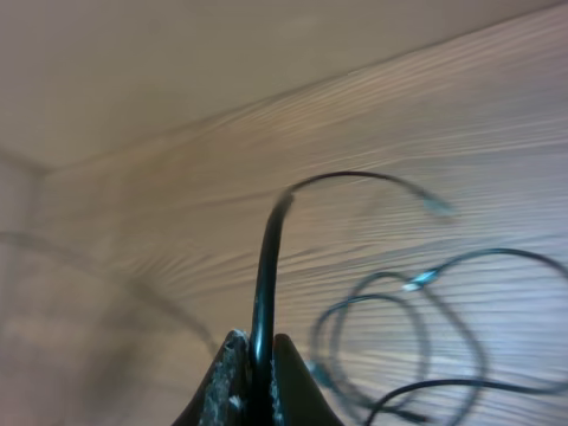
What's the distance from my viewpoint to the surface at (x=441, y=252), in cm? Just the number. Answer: 41.5
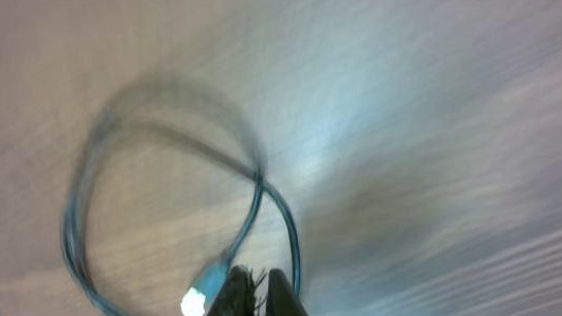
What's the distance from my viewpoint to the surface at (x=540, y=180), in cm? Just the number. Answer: 19.0
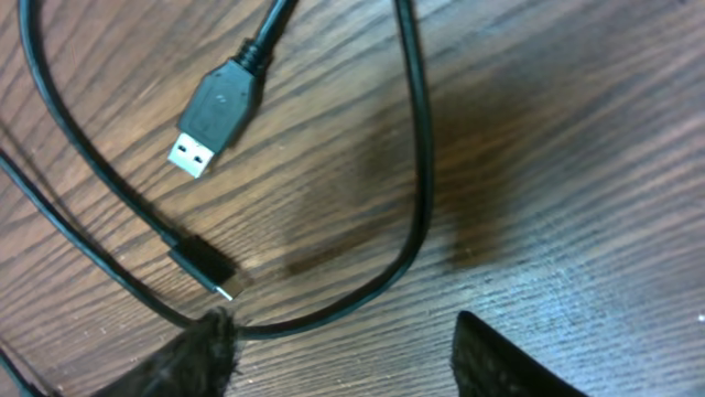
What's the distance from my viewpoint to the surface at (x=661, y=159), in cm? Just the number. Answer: 9.1
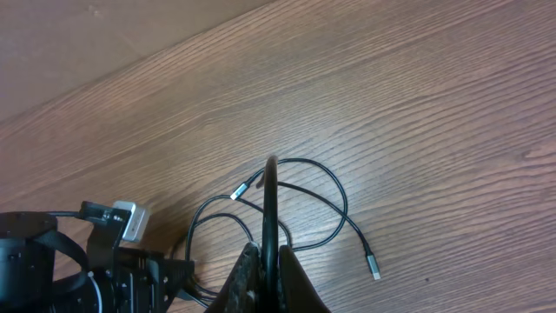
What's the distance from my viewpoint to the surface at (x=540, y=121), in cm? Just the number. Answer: 36.3
